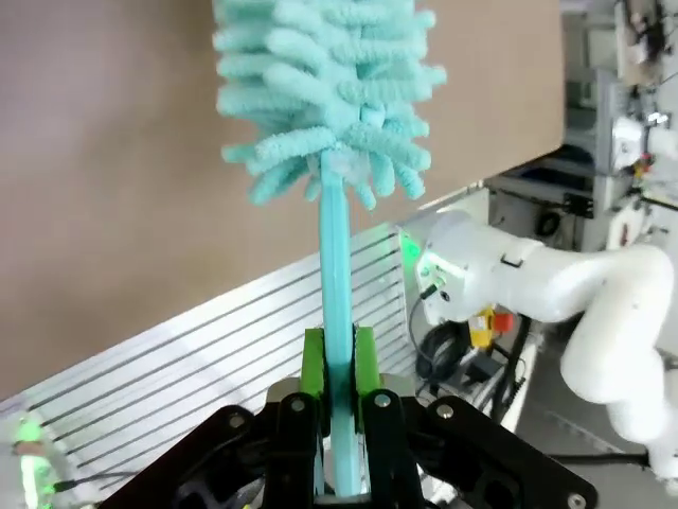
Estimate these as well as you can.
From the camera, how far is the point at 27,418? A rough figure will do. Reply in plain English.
From the lens, the point at 27,418 is about 0.33 m away.

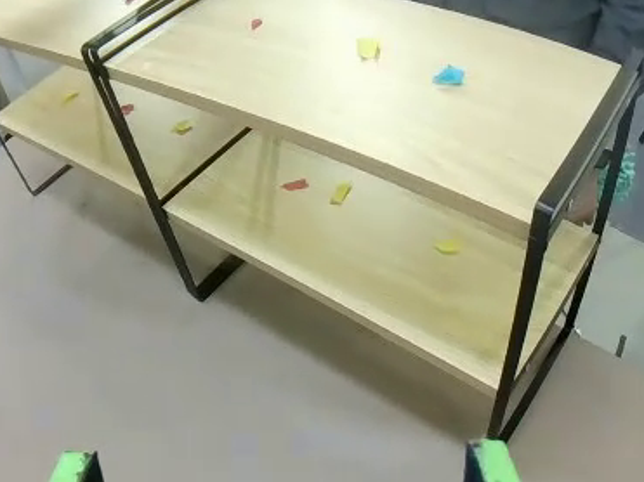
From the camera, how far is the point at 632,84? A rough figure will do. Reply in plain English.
From the lens, the point at 632,84 is about 0.41 m away.

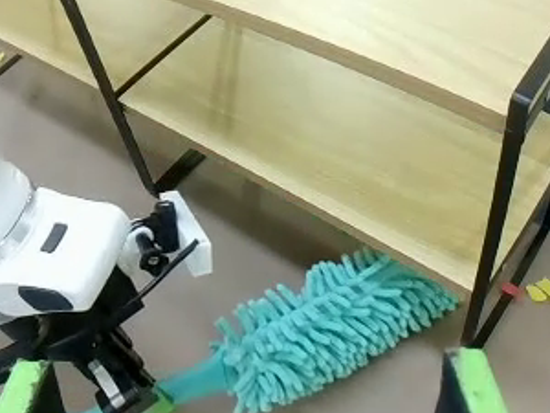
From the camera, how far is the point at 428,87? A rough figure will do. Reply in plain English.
From the lens, the point at 428,87 is about 0.36 m away.

